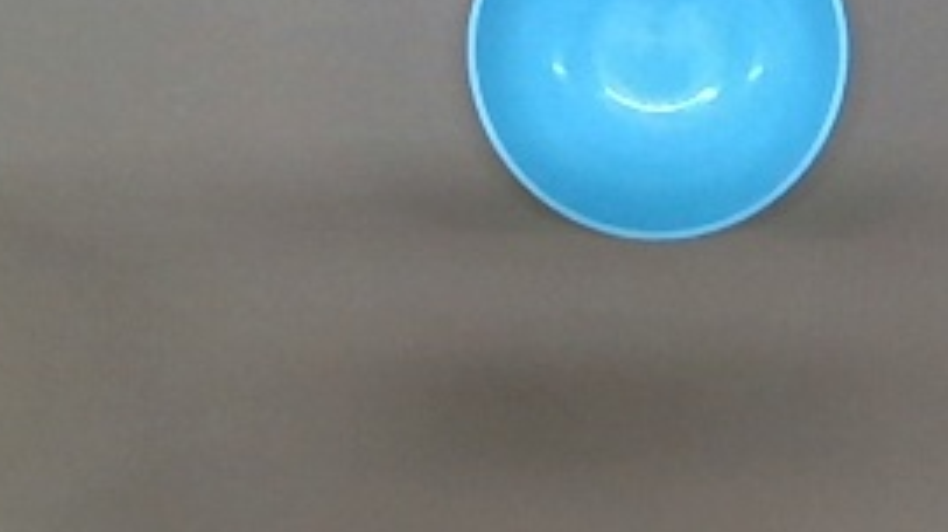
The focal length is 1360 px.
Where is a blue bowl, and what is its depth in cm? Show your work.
Position in the image: (655, 54)
Endpoints: (470, 50), (848, 50)
Apparent size = 848 - 470 = 378 px
True size ≈ 13.8 cm
Depth = focal length · true size / apparent size = 1360 · 13.8 / 378 = 49.7 cm
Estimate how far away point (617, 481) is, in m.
0.572
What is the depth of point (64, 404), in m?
0.572
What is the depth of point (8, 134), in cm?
55.3
